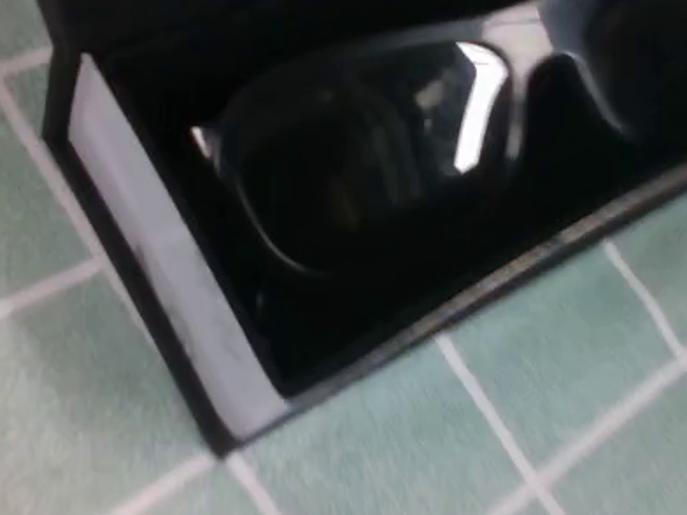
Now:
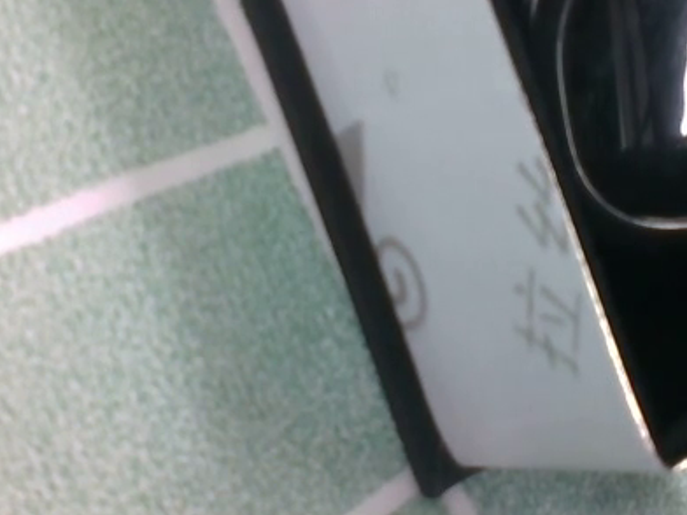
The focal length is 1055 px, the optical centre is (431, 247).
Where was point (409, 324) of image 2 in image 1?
[192, 357]
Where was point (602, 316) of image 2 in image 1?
[240, 328]
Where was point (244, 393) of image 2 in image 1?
[88, 416]
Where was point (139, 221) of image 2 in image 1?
[13, 325]
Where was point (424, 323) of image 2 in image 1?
[198, 354]
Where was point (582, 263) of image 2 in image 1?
[222, 300]
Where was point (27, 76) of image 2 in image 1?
out of view
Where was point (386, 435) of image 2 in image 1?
[186, 433]
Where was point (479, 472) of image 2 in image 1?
[251, 448]
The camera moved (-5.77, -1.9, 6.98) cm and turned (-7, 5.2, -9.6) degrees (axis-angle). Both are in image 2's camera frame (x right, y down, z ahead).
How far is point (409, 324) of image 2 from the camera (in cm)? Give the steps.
Match in image 1: (192, 357)
Lens distortion: small
Corrected for the turn = (192, 357) rotated by (7, -5.2, 9.6) degrees = (86, 179)
Parallax in x = 86 - 409 = -323 px
Pixels from centre = 86 - 431 = -345 px
Depth = (focal length * move right - pixels from centre * move ahead) / parallax = (1055 * (-5.77) - (-345) * 6.98) / (-323) = (-6087.35 - (-2408.1)) / (-323) = -3679.25 / (-323) = 11.4 cm
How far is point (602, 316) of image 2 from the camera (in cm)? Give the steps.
Match in image 1: (240, 328)
Lens distortion: small
Corrected for the turn = (240, 328) rotated by (7, -5.2, 9.6) degrees = (139, 158)
Parallax in x = 139 - 602 = -463 px
Pixels from centre = 139 - 431 = -292 px
Depth = (focal length * move right - pixels from centre * move ahead) / parallax = (1055 * (-5.77) - (-292) * 6.98) / (-463) = (-6087.35 - (-2038.16)) / (-463) = -4049.19 / (-463) = 8.7 cm
